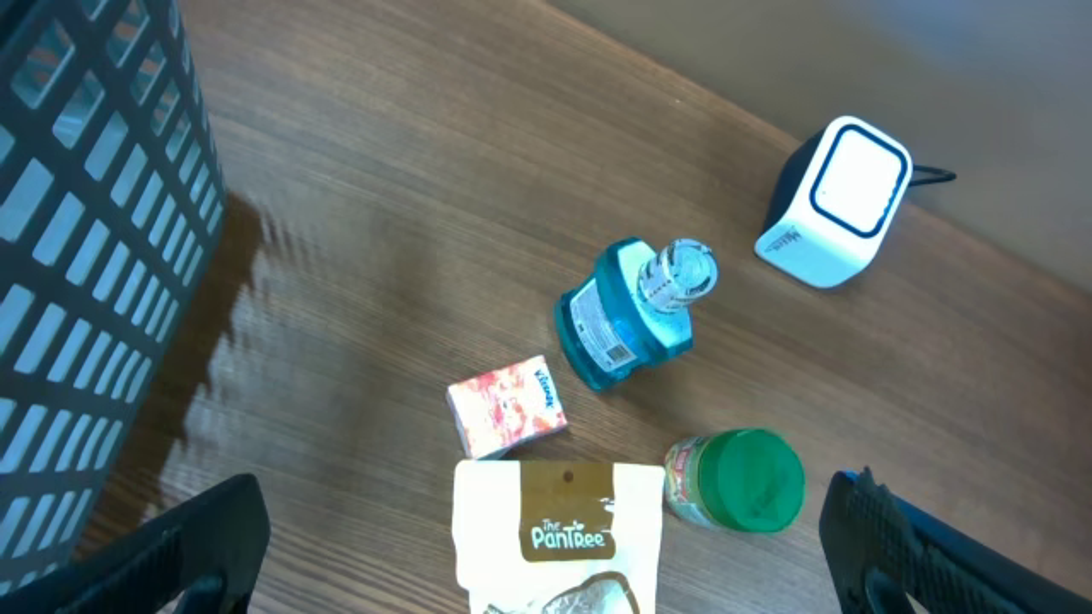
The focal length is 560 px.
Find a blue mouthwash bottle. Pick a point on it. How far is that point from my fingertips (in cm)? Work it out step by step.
Where the fingertips would meet: at (541, 503), depth ≈ 9.5 cm
Blue mouthwash bottle: at (623, 312), depth ≈ 31.9 cm
Ahead = object depth - fingertip depth = 31.9 - 9.5 = 22.4 cm
Right of the fingertips ≈ 4.5 cm
Down from the fingertips ≈ -3.1 cm
Distance = sqrt(ahead^2 + right^2 + down^2) = sqrt(22.4^2 + 4.5^2 + (-3.1)^2) = 23.1 cm
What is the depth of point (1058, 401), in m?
0.558
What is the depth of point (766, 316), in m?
0.495
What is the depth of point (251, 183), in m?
0.410
